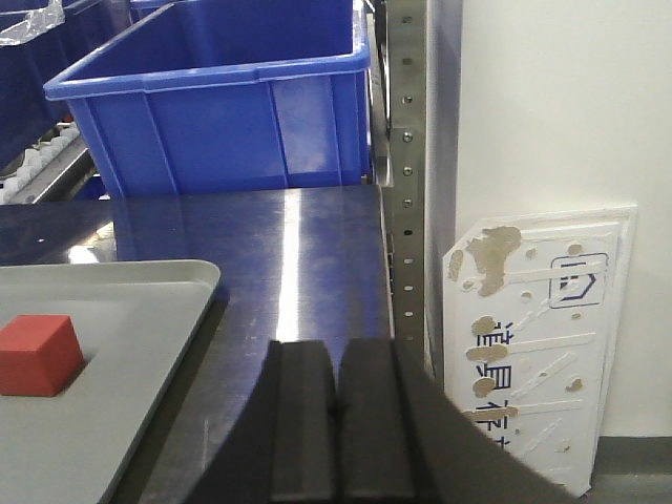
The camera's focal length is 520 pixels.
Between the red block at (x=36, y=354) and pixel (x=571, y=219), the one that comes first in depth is the red block at (x=36, y=354).
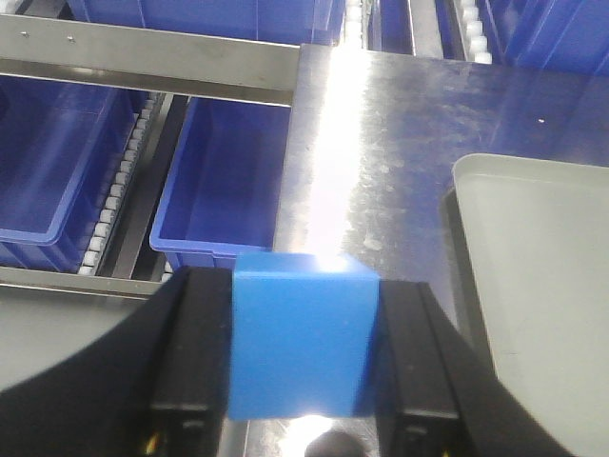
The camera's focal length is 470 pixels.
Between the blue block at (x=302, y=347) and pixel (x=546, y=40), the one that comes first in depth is the blue block at (x=302, y=347).
